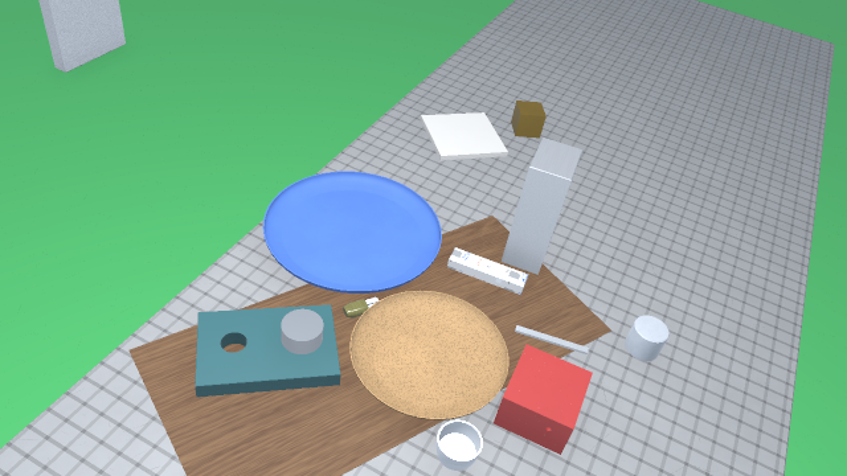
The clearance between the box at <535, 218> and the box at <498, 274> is 2.0 cm.
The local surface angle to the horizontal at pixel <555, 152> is 0 degrees.
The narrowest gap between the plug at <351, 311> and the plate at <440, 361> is 1.0 cm.
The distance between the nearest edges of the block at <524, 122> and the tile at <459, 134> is 3.3 cm.
